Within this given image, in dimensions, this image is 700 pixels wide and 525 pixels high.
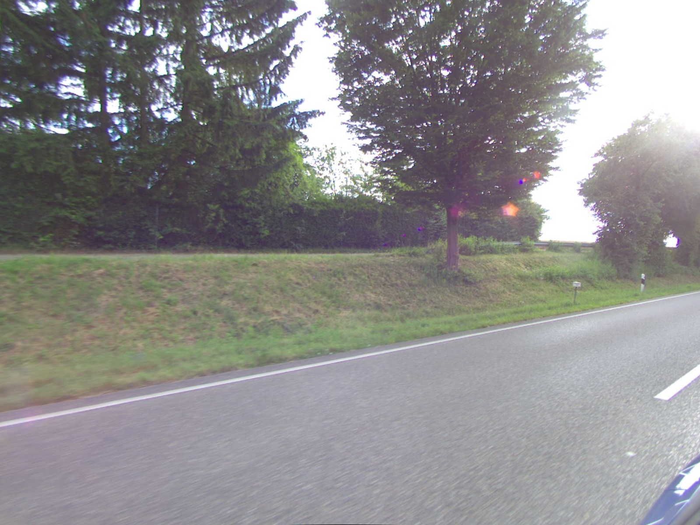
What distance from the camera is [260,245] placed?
18.3m

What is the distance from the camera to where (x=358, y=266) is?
46.8ft

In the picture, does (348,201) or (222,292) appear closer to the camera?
(222,292)

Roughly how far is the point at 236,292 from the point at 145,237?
6837 mm

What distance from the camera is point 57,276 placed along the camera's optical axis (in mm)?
8648

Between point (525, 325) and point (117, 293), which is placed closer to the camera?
point (117, 293)

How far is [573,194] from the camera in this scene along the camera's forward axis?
1203 inches

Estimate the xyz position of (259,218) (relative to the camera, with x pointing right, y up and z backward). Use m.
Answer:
(-3.70, 1.70, -17.64)

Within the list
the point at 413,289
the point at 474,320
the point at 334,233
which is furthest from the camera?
the point at 334,233

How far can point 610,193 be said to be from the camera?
2799 cm

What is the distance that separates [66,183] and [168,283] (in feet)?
21.4

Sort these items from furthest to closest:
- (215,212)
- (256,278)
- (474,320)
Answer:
(215,212) > (256,278) > (474,320)

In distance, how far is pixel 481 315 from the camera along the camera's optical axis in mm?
11913

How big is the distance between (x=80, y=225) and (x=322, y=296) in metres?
8.34

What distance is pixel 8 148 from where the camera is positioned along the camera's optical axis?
39.8 ft

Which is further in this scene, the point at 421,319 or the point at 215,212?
the point at 215,212

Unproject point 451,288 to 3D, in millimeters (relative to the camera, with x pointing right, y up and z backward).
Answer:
(3605, -905, -15539)

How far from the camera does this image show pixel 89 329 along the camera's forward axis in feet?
25.1

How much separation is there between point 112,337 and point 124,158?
8.32 metres

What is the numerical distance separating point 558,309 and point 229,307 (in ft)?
31.4

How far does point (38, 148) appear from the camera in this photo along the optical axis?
1248 centimetres

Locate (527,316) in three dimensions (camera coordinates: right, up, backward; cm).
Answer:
(451, -134, -1112)

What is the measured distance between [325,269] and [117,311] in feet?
20.0
